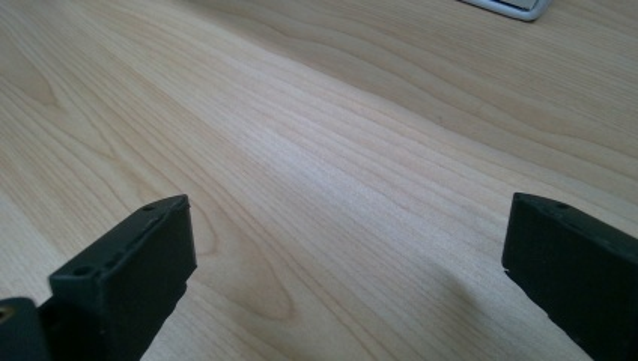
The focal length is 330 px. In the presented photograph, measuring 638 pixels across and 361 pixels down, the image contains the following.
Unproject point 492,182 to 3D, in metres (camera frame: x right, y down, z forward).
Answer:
(0.069, 0.001, 0.129)

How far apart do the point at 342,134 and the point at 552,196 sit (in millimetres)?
86

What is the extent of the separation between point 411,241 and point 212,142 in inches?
3.65

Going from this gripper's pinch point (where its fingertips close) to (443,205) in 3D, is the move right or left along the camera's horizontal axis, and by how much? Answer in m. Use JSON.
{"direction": "right", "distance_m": 0.039}

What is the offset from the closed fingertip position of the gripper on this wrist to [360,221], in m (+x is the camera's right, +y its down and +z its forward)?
(0.007, 0.009, 0.011)

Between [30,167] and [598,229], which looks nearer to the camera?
[598,229]

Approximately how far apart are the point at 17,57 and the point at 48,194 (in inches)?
3.98

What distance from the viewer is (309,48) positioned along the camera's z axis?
173 millimetres

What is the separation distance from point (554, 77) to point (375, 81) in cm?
8.6

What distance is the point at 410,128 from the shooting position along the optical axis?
145 mm

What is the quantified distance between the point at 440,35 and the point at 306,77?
0.255ft

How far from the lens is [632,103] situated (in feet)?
0.48

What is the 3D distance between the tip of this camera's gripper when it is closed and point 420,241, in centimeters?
3.3

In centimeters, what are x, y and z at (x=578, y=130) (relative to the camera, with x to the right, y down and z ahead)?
(11.3, -2.2, 14.1)

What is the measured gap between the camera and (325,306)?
108 millimetres

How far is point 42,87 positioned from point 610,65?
0.28 m

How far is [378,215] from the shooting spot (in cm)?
12.4

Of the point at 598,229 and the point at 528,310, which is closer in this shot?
the point at 598,229

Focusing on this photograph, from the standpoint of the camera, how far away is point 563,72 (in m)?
0.16

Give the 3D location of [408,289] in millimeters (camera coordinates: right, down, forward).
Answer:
(30, 37, 110)

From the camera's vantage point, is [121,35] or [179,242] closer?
[179,242]

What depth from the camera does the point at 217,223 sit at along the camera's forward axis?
125 mm

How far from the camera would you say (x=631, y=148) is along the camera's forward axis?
13.5cm

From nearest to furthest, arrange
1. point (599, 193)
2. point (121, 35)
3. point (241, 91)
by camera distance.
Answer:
point (599, 193) → point (241, 91) → point (121, 35)

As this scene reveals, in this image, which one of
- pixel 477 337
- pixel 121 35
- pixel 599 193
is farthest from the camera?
pixel 121 35

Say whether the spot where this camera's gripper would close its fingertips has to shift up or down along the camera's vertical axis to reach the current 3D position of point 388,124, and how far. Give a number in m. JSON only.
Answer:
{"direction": "up", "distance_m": 0.032}

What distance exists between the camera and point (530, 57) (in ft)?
0.54
